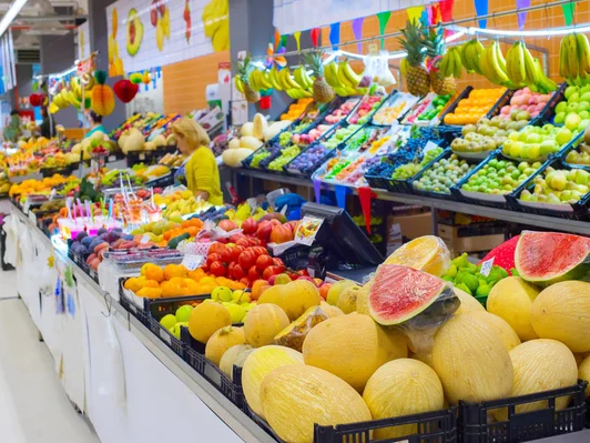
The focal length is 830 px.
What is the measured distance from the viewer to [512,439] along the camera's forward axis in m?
1.76

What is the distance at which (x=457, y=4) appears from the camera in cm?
805

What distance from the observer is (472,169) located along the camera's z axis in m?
5.56

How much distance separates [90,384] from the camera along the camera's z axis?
4.37 metres

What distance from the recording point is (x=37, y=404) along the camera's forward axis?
5.17 meters

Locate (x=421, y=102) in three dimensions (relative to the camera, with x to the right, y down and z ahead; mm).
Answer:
(1147, -1072, 7500)

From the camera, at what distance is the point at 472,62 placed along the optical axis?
20.4ft

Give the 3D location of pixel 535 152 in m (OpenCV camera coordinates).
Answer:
(1.54, -0.44, 5.34)

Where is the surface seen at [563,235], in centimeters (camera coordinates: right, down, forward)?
(72, 4, 222)

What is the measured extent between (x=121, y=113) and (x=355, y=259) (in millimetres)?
13258

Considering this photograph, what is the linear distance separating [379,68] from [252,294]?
207 inches

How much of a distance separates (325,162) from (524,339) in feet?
18.3

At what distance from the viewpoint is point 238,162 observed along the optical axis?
890 cm

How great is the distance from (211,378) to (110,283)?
149cm

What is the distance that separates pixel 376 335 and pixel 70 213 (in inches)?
166

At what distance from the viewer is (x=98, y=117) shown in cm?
1202

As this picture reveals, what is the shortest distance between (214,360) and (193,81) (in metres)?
12.1

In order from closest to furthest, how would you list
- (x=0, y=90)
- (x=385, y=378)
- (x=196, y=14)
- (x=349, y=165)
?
(x=385, y=378) < (x=349, y=165) < (x=196, y=14) < (x=0, y=90)

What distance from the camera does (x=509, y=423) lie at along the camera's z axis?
1.76m

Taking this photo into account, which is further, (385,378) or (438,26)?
(438,26)

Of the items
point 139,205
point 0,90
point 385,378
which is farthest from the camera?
point 0,90

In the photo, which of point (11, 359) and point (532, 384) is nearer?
point (532, 384)
